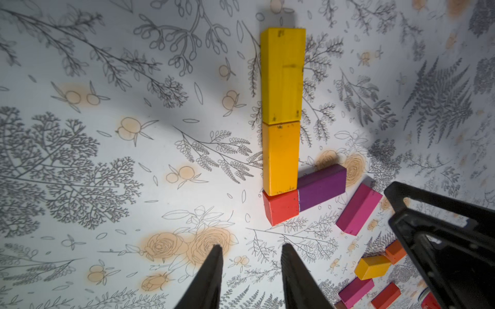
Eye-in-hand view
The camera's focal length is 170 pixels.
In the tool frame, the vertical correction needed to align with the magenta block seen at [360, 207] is 5.9 cm down.
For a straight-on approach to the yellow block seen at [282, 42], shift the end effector 2.1 cm right and 9.8 cm up.
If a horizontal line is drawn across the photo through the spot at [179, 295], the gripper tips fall above it.
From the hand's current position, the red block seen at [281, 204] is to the right.
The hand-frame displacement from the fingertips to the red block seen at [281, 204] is 2.9 cm right, 2.4 cm down and 6.2 cm forward.
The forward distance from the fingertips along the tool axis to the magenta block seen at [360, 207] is 9.5 cm.
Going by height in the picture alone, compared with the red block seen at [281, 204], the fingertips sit lower.
